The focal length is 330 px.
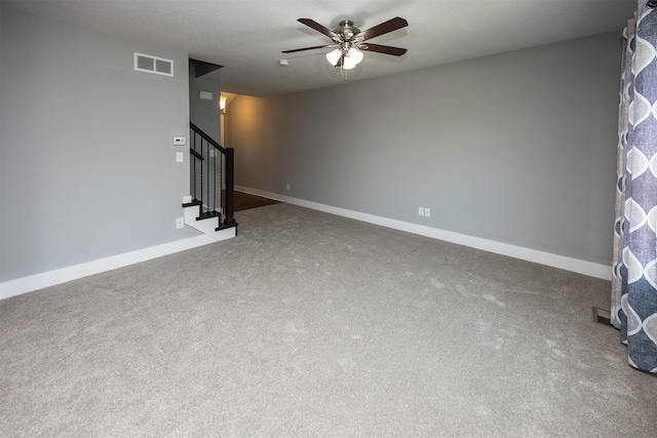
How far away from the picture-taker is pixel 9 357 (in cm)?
205

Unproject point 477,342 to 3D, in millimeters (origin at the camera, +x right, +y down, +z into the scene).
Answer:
(1064, 878, 2324)

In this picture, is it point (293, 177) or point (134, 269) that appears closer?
point (134, 269)

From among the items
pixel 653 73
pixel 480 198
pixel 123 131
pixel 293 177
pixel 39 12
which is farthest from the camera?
pixel 293 177

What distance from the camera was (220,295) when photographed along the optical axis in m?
2.99

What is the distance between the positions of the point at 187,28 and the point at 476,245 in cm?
438

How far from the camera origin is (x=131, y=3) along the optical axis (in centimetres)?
276

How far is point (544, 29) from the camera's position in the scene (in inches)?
127

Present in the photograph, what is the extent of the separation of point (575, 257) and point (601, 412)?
2539mm

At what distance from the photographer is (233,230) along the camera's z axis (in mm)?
4918

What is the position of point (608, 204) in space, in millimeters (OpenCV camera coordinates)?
(2966, -152, 3459)

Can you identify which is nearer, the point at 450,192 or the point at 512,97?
the point at 512,97

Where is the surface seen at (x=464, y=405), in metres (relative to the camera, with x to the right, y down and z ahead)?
(0.72, 0.99, 1.73)

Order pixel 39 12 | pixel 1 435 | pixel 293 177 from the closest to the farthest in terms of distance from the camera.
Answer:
pixel 1 435 → pixel 39 12 → pixel 293 177

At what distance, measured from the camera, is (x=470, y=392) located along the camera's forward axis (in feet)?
6.02

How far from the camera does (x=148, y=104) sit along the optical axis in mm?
3775

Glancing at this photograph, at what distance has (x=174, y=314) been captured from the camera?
264 cm

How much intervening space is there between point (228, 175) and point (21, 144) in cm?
231

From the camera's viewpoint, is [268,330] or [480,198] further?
[480,198]

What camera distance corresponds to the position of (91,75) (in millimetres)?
3340

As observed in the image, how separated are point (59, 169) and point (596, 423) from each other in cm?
455

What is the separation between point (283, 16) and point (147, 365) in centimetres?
303

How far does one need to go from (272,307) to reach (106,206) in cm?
229
